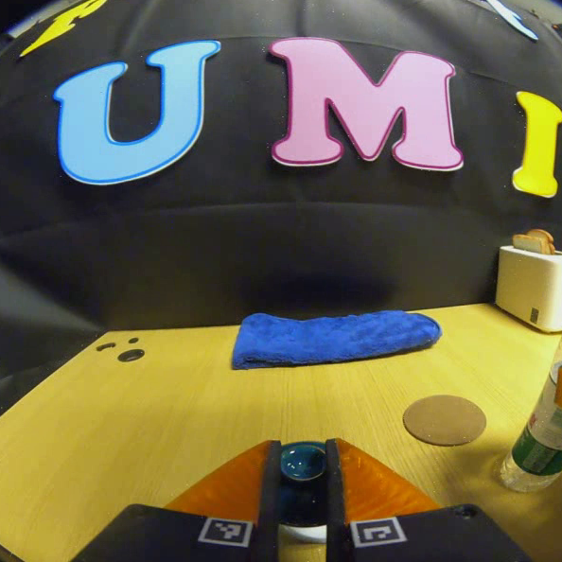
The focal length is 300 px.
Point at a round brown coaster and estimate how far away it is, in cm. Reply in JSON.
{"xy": [444, 420], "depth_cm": 27.7}
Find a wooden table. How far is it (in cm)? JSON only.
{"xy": [145, 422], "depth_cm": 31.4}
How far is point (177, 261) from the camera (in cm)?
53.3
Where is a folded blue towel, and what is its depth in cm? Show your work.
Position in the image: (336, 337)
Opposite edges: (235, 342), (442, 330)
Size in the image = sqrt((442 - 235)^2 + (342 - 330)^2) = 207 px
Actual size: about 35.0 cm
Depth = focal length * actual size / size in the image = 300 * 35.0 / 207 = 50.7 cm
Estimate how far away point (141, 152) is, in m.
0.410
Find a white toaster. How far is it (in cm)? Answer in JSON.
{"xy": [539, 288], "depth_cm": 44.0}
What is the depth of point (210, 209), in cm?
49.2
